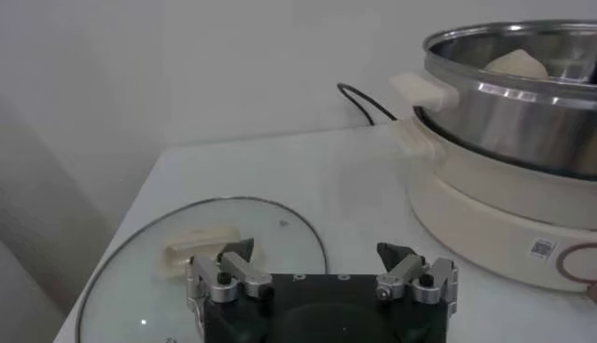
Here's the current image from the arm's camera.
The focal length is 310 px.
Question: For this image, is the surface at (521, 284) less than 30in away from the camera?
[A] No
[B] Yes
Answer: [B]

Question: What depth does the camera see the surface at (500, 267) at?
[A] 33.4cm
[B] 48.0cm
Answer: [A]

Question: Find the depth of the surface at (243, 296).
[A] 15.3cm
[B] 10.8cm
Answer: [A]

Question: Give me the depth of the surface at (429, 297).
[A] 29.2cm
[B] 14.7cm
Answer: [B]

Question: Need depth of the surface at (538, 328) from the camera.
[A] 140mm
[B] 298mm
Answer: [B]

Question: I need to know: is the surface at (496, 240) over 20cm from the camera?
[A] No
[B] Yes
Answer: [B]

